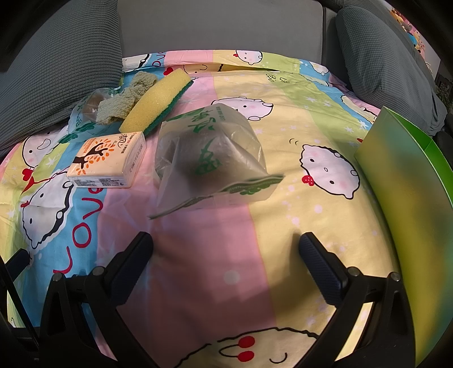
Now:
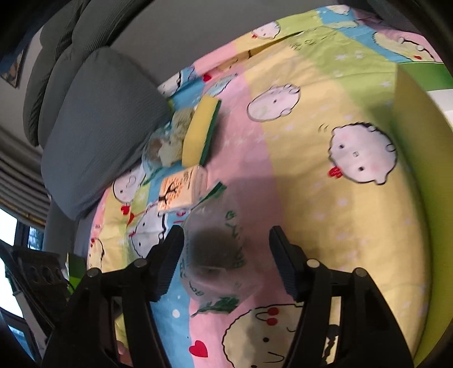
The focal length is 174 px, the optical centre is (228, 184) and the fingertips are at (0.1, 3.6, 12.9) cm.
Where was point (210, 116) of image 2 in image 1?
[181, 86]
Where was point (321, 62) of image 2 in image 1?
[292, 96]
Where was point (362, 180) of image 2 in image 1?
[333, 192]
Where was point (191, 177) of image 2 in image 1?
[130, 142]
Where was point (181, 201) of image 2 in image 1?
[106, 166]
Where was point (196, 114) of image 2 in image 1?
[165, 79]
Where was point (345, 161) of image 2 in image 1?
[316, 173]
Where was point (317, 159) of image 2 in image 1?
[288, 164]
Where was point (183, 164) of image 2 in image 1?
[121, 128]
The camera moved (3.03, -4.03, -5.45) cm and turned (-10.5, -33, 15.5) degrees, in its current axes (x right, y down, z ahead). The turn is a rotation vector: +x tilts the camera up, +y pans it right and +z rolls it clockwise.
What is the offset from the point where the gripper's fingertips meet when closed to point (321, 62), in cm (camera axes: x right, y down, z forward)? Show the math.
Match in image 1: (292, 96)
Lens distortion: too large to triangulate
Depth: about 18.8 cm
Right of the camera: about 14.2 cm
Down from the camera: about -18.6 cm
From the fingertips = (right, down, depth) - fingertips = (14.2, -18.6, 18.8) - (0.1, 3.6, 12.9) = (14.1, -22.2, 5.9) cm
Would closing now pinch that exact spot? no
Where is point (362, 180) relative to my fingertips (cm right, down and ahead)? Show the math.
Match in image 1: (333, 192)
Lens distortion: noticeable, but triangulation still works here
With the camera's turn undone = (333, 192) rotated by (10.5, 33, -15.5) degrees = (586, 70)
Parallax in x = 586 - 362 = 224 px
Pixels from centre = 586 - 228 = 358 px
Depth = (focal length * move right - pixels from centre * move ahead) / parallax = (174 * 3.03 - 358 * (-5.45)) / 224 = (527.22 - (-1951.1)) / 224 = 2478.32 / 224 = 11.1 cm
Right of the camera: about 11.0 cm
Down from the camera: about -0.3 cm
From the fingertips = (right, down, depth) - fingertips = (11.0, -0.3, 11.1) - (0.1, 3.6, 12.9) = (10.9, -3.9, -1.8) cm
Would closing now pinch that exact spot? no
